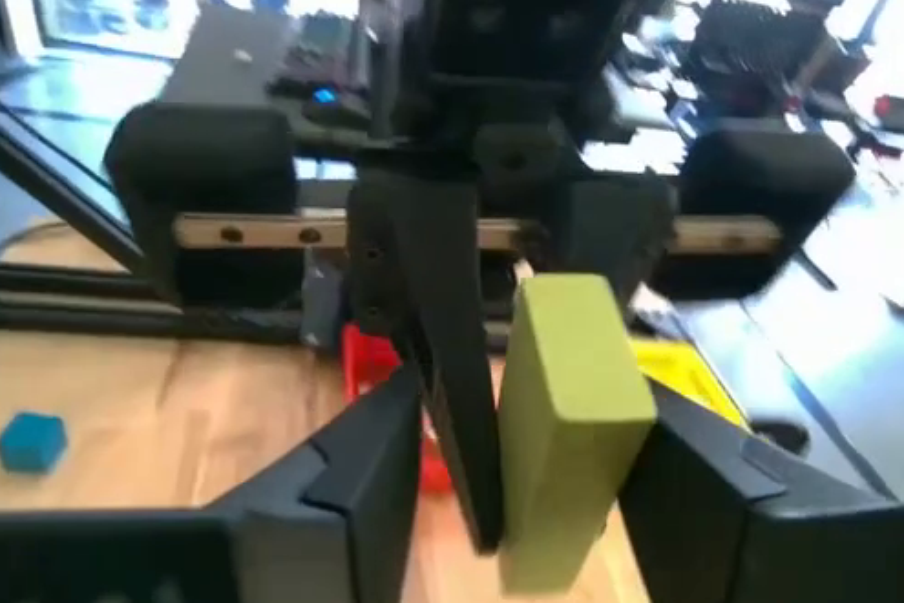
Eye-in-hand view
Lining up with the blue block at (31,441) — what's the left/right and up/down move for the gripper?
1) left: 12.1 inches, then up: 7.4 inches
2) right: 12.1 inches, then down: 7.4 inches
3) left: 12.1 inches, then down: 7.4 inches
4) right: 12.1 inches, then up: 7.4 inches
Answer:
3
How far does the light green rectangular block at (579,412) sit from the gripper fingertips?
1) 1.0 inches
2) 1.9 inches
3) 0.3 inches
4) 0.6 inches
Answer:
1
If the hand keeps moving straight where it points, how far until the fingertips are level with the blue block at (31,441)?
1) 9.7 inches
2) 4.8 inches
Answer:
1
